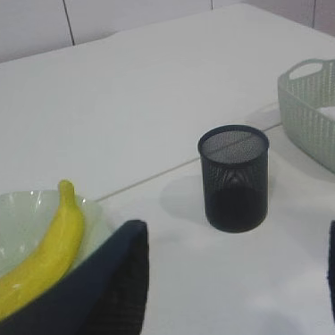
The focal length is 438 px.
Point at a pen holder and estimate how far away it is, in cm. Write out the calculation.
Location: (233, 177)
Endpoints: (233, 124), (233, 232)
Apparent size = 232 − 124 = 108 px
Real size ≈ 13.0 cm
Depth = focal length × real size ÷ apparent size = 438 × 13.0 ÷ 108 = 52.7 cm
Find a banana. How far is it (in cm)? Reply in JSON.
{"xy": [29, 269], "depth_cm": 44.7}
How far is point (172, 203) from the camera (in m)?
0.578
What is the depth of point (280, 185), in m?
0.600
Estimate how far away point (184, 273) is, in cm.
48.3
